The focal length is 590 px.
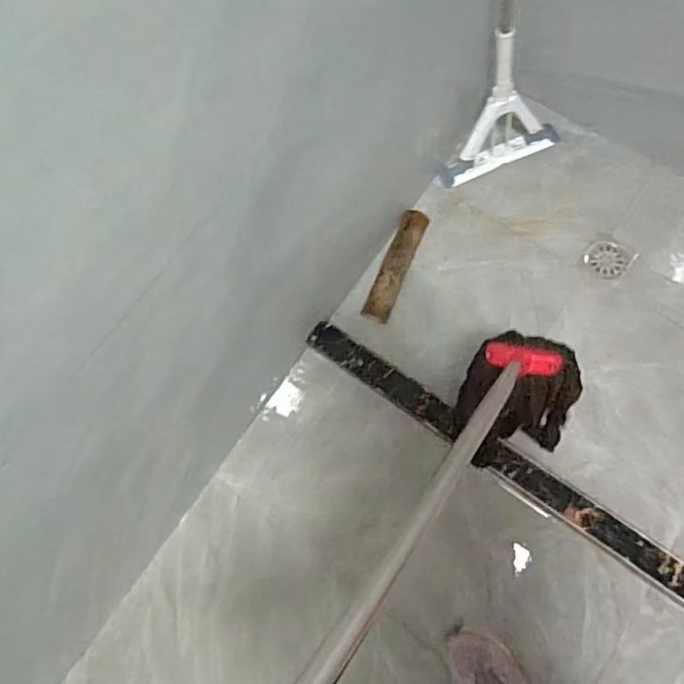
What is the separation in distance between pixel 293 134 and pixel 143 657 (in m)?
1.028

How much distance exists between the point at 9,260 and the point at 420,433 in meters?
0.818

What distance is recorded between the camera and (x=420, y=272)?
1.289 meters

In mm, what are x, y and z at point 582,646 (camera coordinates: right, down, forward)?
(445, 560, 1069)

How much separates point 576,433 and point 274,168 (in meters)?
0.760

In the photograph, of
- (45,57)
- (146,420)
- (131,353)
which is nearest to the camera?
(45,57)

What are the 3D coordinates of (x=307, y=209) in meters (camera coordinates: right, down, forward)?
(-0.054, -0.219, 0.971)

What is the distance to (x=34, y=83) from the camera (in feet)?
1.523

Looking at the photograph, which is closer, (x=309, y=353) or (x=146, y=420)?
(x=146, y=420)

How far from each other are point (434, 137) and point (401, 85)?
0.675 ft

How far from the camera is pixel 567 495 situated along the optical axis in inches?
42.58

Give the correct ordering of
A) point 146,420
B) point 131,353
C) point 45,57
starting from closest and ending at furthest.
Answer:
1. point 45,57
2. point 131,353
3. point 146,420

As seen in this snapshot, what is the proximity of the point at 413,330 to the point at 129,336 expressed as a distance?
0.646 m

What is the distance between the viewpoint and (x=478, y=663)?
3.361 ft

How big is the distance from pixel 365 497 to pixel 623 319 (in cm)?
66.8

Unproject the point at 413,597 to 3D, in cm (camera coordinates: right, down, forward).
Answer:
(13.9, 47.9, 112.0)

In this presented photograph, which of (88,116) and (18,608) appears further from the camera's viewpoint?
(18,608)

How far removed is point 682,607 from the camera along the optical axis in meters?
1.029

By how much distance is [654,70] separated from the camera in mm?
1140

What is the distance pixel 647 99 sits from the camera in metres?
1.179

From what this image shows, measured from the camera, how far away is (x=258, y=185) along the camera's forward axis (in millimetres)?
775

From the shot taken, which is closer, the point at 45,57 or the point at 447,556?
the point at 45,57

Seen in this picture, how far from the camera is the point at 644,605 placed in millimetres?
1054
